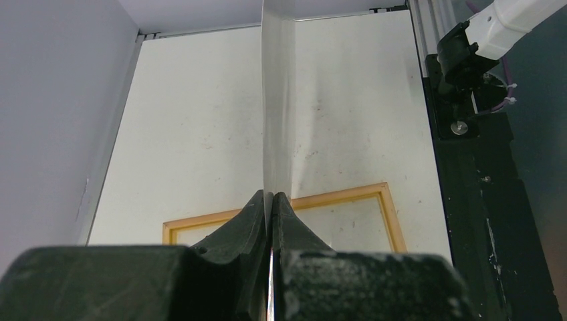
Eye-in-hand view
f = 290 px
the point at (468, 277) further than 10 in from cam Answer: Yes.
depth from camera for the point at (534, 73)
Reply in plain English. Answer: Around 22.3 in.
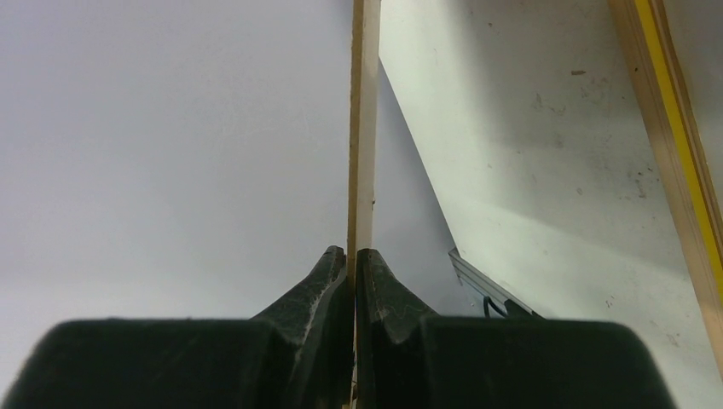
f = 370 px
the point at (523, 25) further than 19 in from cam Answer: No.
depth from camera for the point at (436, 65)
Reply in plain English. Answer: Around 17.8 in.
